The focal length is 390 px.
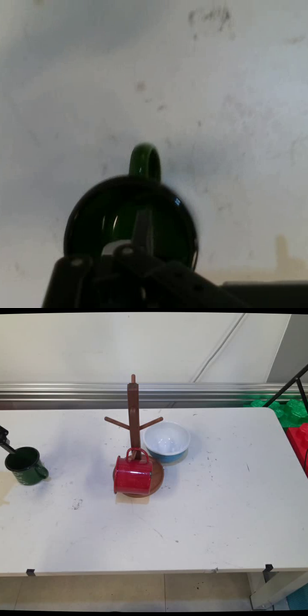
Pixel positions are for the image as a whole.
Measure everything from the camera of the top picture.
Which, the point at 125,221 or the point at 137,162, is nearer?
the point at 137,162

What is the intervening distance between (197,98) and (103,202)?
0.116 metres

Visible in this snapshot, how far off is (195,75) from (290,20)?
87 mm

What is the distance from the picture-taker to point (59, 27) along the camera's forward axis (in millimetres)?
359

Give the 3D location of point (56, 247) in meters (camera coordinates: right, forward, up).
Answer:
(-0.086, 0.348, -0.083)

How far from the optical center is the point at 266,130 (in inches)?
12.30

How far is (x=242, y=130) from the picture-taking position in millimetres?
317

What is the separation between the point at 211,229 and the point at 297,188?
76 mm

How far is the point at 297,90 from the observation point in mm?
309

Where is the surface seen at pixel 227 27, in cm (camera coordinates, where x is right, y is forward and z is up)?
(6.1, 32.4, 10.6)

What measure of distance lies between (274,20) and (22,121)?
9.35 inches

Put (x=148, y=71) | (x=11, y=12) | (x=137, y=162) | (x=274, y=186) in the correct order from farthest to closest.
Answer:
(x=11, y=12), (x=148, y=71), (x=274, y=186), (x=137, y=162)

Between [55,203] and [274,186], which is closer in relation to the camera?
[274,186]

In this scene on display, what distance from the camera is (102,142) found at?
1.129 ft

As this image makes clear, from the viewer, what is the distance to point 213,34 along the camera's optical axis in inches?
12.83

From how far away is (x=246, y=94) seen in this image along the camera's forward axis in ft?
1.041

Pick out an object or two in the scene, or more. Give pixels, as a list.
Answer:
- mug [131, 221]

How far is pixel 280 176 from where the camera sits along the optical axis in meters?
0.308
